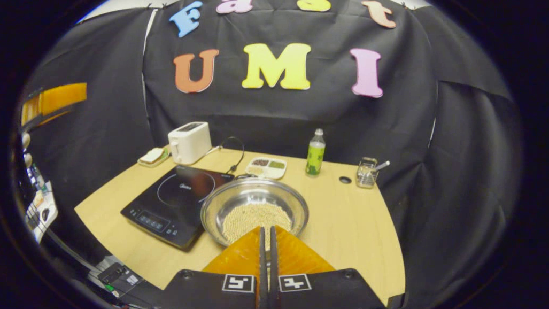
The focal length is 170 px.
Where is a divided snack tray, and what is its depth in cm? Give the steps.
Position in the image: (267, 168)
Opposite edges: (248, 164), (285, 171)
Span in the image = √((285 - 248)² + (171 - 164)²) = 38 px
Actual span ≈ 16.5 cm
Depth = focal length · actual span / span in the image = 170 · 16.5 / 38 = 73.8 cm
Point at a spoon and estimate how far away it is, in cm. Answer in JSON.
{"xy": [383, 165], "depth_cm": 56.5}
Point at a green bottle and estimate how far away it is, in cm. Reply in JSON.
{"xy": [315, 152], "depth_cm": 63.0}
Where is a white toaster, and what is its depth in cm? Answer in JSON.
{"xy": [188, 141], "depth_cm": 69.8}
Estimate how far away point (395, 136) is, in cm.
74.1
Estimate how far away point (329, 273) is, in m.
0.07
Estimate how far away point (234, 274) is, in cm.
7.5
